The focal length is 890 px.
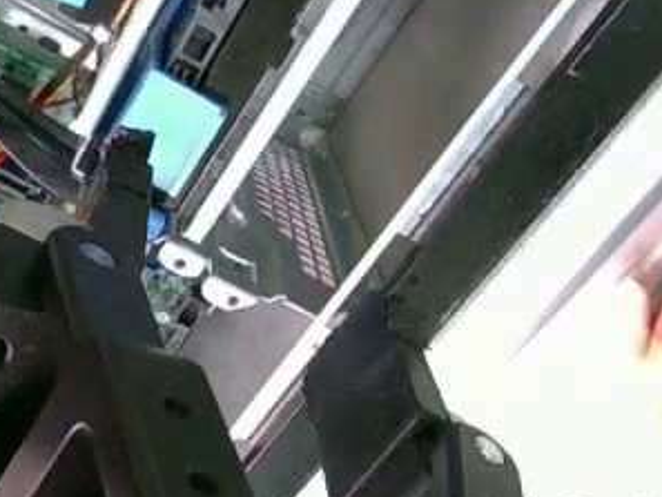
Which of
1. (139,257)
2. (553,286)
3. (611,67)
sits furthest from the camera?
(553,286)

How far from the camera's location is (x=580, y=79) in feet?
0.69

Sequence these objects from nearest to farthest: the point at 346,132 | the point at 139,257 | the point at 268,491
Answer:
the point at 139,257 < the point at 268,491 < the point at 346,132

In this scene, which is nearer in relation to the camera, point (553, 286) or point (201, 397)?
point (201, 397)

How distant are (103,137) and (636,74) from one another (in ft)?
0.41

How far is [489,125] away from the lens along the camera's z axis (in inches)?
8.56

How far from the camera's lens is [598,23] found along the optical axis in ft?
0.68

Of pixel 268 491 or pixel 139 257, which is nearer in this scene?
pixel 139 257

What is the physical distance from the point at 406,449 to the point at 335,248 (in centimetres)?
18.0

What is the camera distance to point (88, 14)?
0.17 m

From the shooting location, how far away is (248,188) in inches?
11.70

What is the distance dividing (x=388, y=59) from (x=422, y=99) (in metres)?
0.06

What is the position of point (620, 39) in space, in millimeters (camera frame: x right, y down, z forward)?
(61, -44, 206)

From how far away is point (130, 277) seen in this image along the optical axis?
107mm

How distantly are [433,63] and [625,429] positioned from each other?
0.26 m

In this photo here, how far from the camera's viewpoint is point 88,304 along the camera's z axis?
9.6 centimetres

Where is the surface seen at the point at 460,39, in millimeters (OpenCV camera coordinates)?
(40, -66, 298)

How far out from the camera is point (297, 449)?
0.814ft

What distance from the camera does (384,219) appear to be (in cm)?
28.8

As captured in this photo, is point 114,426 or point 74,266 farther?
point 74,266

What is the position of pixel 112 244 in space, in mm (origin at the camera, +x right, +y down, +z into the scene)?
(-28, -1, 113)

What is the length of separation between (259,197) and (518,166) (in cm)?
10.6
